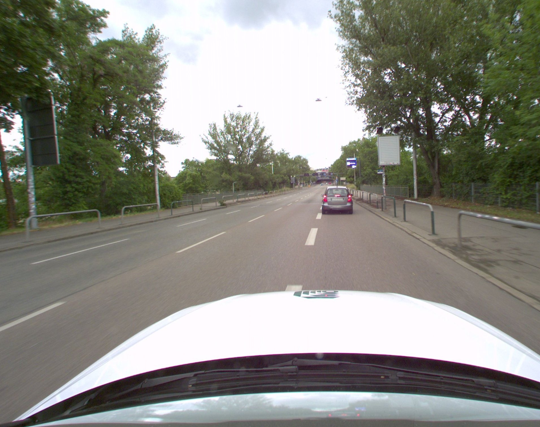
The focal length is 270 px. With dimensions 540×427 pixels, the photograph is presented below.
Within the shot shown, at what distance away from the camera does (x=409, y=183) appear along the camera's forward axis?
22445 millimetres

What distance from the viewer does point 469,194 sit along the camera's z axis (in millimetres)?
14720

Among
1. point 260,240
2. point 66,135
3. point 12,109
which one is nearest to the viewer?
point 260,240

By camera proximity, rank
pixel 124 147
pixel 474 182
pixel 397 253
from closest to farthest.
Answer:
pixel 397 253
pixel 474 182
pixel 124 147

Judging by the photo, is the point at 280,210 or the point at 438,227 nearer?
the point at 438,227

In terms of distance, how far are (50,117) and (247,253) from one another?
1283cm

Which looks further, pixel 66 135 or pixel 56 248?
pixel 66 135

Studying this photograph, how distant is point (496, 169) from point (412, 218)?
6.04 meters

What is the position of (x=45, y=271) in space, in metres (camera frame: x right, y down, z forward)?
(-4.46, 1.11, 6.50)

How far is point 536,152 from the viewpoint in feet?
28.7

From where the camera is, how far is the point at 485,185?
14.9m

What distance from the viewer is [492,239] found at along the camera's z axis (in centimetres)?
609

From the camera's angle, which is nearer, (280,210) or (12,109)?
(12,109)

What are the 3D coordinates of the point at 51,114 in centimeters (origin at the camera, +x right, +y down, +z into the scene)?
(-991, -457, 1401)

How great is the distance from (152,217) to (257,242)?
501 inches

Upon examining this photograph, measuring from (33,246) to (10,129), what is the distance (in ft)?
16.7

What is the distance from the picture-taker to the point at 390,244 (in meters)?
6.75

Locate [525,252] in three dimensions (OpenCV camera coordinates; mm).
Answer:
(5152, 800, 4886)

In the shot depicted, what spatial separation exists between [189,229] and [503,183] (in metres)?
14.3

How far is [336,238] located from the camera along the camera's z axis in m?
7.95

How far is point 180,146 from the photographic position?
3159 cm

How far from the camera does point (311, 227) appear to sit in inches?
400

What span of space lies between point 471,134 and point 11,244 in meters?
21.2
